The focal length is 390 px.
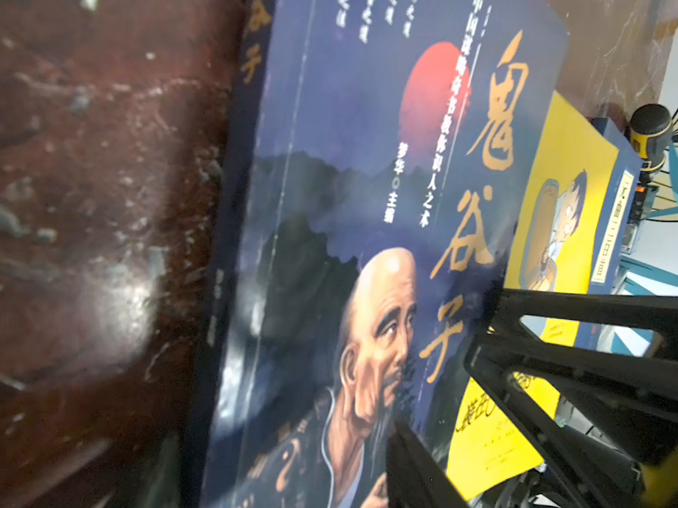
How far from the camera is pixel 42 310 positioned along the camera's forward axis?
0.223 feet

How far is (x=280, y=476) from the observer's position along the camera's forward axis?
0.352ft

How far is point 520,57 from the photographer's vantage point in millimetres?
148

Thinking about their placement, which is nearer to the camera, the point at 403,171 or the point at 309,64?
the point at 309,64

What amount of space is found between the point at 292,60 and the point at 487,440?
0.24m

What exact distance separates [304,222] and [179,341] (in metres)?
0.04

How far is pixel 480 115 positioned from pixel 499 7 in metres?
0.03

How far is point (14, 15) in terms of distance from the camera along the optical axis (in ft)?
0.17

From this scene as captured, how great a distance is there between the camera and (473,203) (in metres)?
0.15

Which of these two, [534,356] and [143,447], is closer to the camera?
[143,447]

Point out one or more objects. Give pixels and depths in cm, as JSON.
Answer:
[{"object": "dark portrait book", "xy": [363, 169], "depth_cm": 10.1}]

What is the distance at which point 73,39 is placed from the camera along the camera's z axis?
0.06 metres

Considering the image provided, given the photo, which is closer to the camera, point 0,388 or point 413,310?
point 0,388

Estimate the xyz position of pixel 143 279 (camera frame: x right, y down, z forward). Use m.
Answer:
(-0.043, 0.005, 0.081)

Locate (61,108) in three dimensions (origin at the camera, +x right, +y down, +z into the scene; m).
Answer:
(-0.049, -0.024, 0.061)

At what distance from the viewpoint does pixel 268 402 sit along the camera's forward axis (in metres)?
0.10

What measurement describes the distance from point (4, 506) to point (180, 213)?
64 millimetres

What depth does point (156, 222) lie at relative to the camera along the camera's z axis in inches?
3.14
